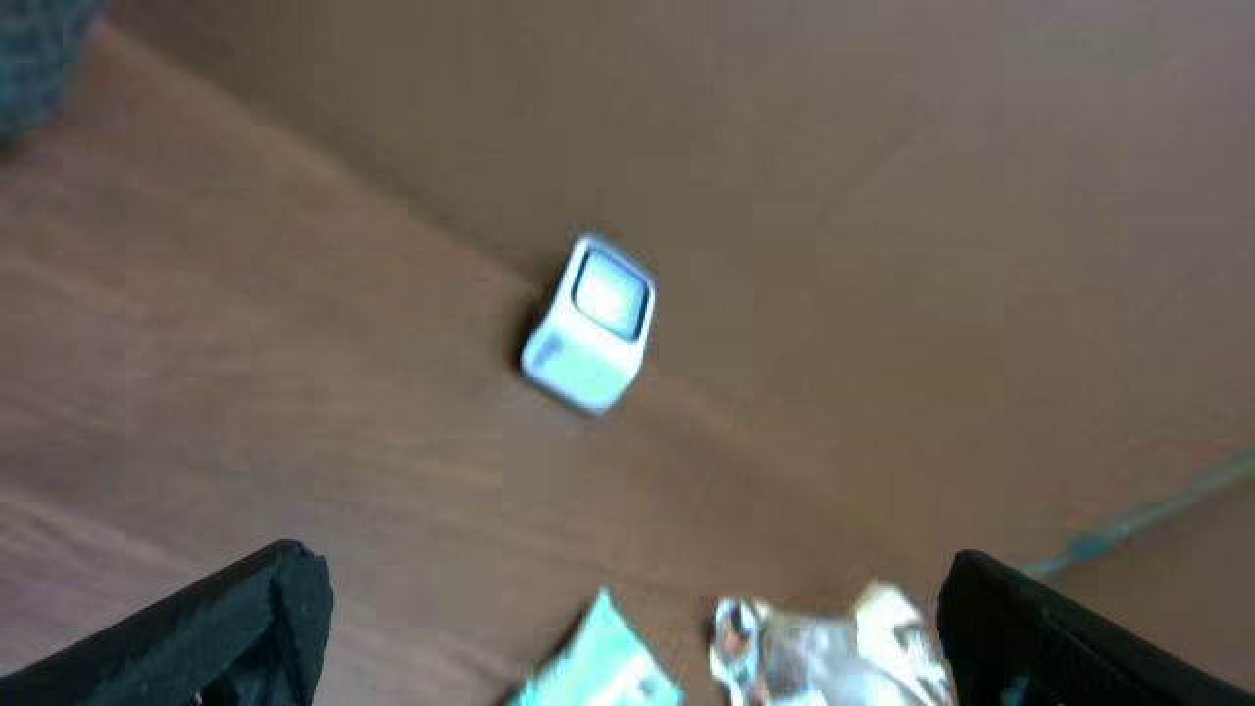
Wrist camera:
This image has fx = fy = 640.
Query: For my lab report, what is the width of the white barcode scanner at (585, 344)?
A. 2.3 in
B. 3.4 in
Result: B.
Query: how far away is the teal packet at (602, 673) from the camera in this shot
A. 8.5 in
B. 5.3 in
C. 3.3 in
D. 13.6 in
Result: D.
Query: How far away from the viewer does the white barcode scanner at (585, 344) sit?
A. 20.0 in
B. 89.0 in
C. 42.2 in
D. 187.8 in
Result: A.
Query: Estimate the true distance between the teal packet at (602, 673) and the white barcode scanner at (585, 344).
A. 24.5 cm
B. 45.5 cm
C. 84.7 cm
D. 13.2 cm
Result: A.
